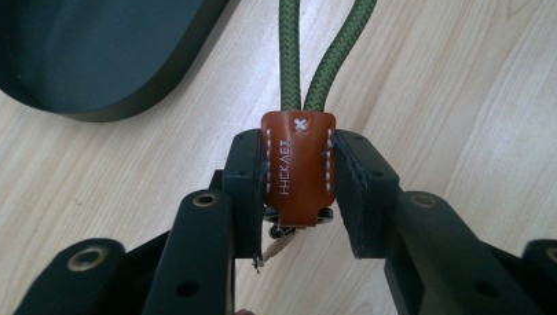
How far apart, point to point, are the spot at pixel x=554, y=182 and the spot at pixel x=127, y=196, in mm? Around 294 mm, point to point.
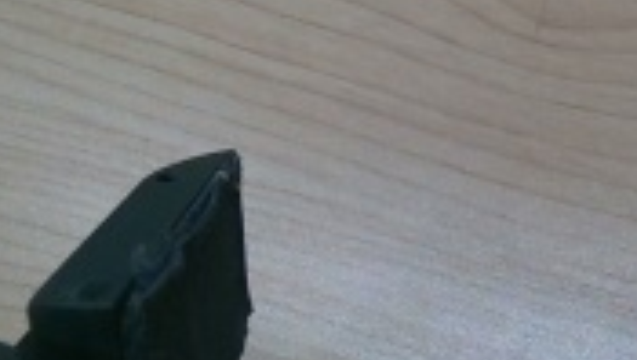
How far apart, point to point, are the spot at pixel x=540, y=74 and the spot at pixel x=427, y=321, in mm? Around 51 mm, point to point.
